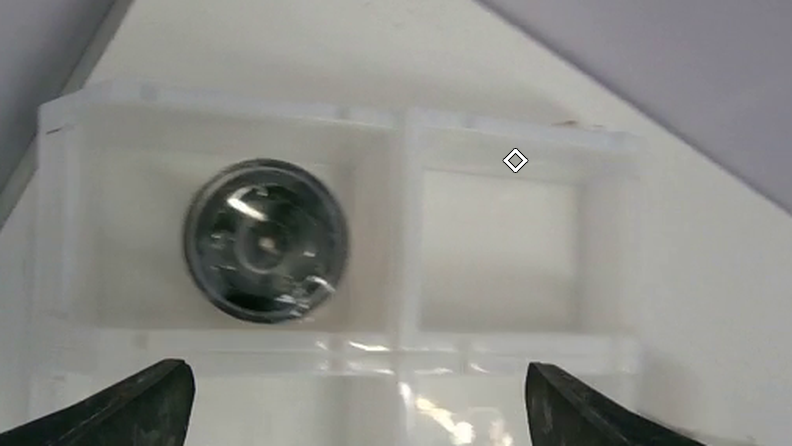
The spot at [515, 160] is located 23.4 cm from the end effector's fingertips.
